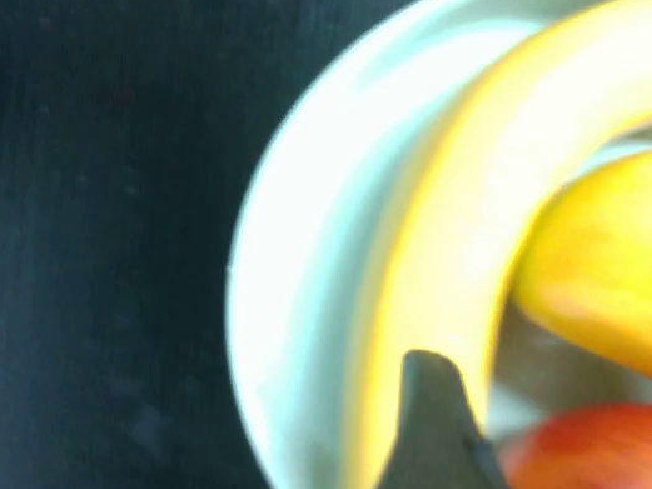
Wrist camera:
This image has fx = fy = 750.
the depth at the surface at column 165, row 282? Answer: 22.6 centimetres.
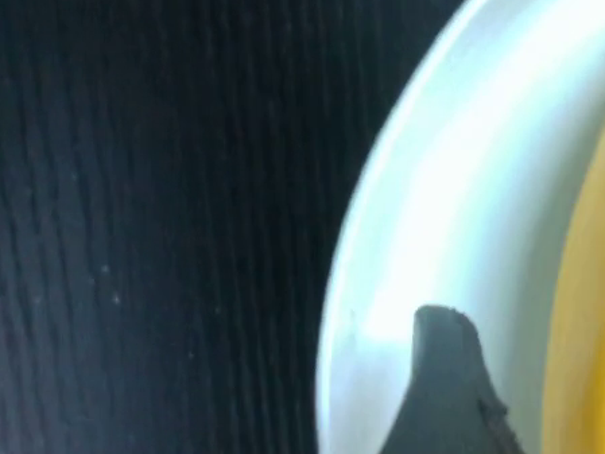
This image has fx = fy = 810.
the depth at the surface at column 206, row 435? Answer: 17.0 centimetres.
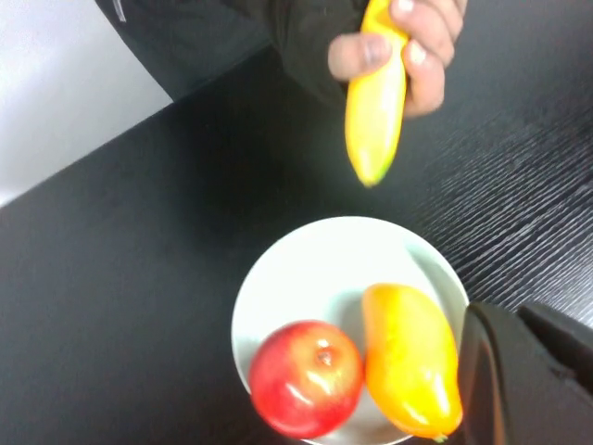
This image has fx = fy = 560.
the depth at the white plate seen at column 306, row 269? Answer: 48.1 centimetres.
